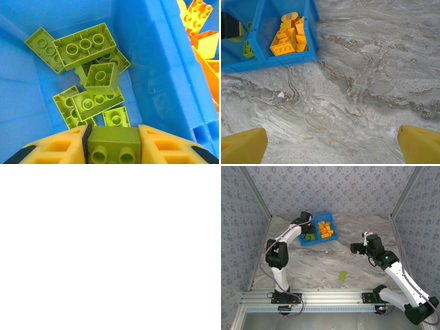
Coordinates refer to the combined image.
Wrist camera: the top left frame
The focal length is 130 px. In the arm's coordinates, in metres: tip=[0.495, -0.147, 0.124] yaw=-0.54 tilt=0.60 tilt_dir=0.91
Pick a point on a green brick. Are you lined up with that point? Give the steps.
Green brick: pixel (115, 147)
Spot straight below the gripper: (112, 132)
Gap right in the picture ≈ -0.001 m
Gap up in the picture ≈ -0.005 m
Picture right, in the arm's axes = (cos(yaw), sin(yaw)) = (cos(-0.54), sin(-0.54)) = (0.858, -0.514)
Picture up, in the arm's axes = (-sin(yaw), cos(yaw)) = (0.514, 0.858)
Move = gap right × picture right + gap up × picture up = -0.001 × (0.858, -0.514) + (-0.005) × (0.514, 0.858) = (-0.003, -0.004) m
Goal = tip + move = (0.495, -0.147) + (-0.003, -0.004) = (0.492, -0.151) m
Distance to move = √((-0.003)² + (-0.004)²) = 0.005 m
Lined up (within 0.02 m)? 0.005 < 0.02, so yes
